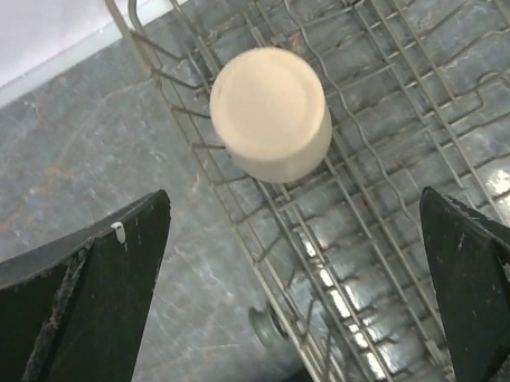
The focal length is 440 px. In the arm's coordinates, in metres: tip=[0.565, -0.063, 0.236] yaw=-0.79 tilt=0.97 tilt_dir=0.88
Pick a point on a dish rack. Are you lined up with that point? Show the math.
Dish rack: at (457, 36)
Spot straight below the gripper: (335, 187)
Error right in the picture: about 0.103 m
Error up in the picture: about 0.125 m
Picture right, in the arm's axes = (cos(yaw), sin(yaw)) = (cos(-0.79), sin(-0.79)) = (0.704, -0.710)
Picture up, in the arm's axes = (-sin(yaw), cos(yaw)) = (0.710, 0.704)
Move = error right * picture right + error up * picture up = 0.103 * (0.704, -0.710) + 0.125 * (0.710, 0.704) = (0.161, 0.015) m
Target = tip + move = (0.565, -0.063) + (0.161, 0.015) = (0.726, -0.048) m
Distance to move = sqrt(0.161^2 + 0.015^2) = 0.162 m
Lined up (within 0.02 m)? 0.162 >= 0.02, so no
